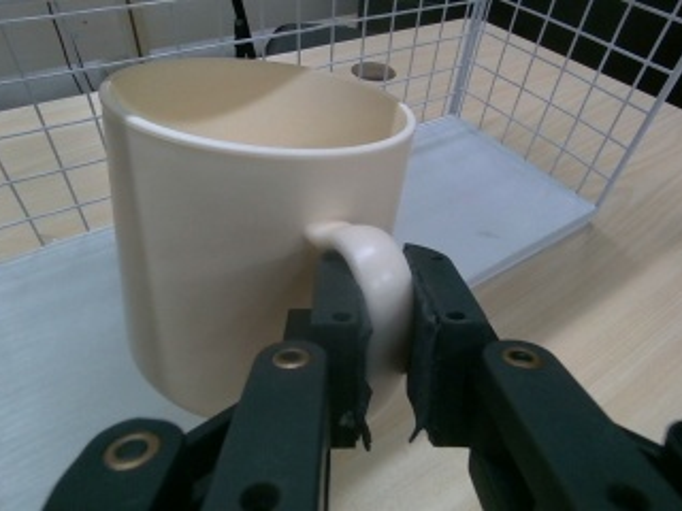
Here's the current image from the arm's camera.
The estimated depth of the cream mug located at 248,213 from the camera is 0.10m.
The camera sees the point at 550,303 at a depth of 0.29m.
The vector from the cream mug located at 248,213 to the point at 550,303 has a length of 0.25m.
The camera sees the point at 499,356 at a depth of 0.07m.
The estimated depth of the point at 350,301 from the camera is 0.08m.
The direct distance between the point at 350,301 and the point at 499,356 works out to 0.03m.
